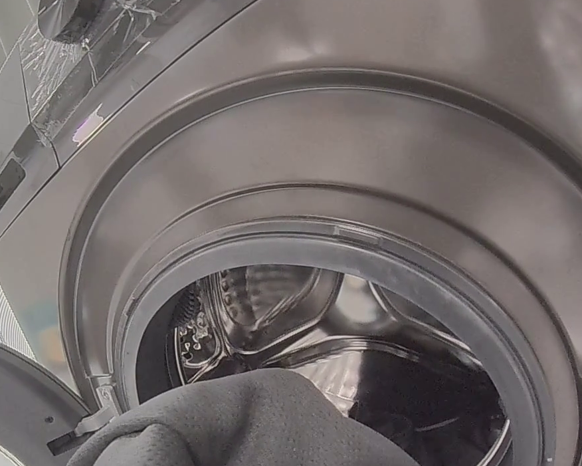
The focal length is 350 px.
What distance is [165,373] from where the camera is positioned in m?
0.297

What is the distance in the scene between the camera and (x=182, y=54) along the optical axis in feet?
0.534

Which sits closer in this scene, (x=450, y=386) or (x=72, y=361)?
(x=72, y=361)

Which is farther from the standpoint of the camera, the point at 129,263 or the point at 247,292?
the point at 247,292

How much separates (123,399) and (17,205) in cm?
20.4

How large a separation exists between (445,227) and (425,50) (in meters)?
0.071

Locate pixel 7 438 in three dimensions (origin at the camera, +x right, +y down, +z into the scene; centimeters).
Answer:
(-24.6, 18.0, 20.0)

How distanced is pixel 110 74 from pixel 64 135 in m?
0.058

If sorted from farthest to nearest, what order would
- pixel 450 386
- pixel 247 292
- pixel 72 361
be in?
pixel 247 292, pixel 450 386, pixel 72 361

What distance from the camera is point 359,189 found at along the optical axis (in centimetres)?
16.4

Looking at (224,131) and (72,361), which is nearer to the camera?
(224,131)

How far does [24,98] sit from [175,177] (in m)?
0.140

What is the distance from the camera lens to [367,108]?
151mm

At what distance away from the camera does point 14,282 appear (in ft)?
0.899

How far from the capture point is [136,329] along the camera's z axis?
0.228 metres

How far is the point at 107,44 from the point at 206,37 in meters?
0.062

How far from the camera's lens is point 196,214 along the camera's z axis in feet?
0.649

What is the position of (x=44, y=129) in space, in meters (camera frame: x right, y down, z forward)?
(-0.163, -0.081, 0.200)

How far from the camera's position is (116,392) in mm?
271

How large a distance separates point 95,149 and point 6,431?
0.264m

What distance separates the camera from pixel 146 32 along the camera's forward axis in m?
0.164

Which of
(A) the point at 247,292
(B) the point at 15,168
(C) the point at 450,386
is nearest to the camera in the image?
(B) the point at 15,168

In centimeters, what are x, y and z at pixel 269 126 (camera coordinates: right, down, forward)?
(-0.9, -5.1, 16.9)
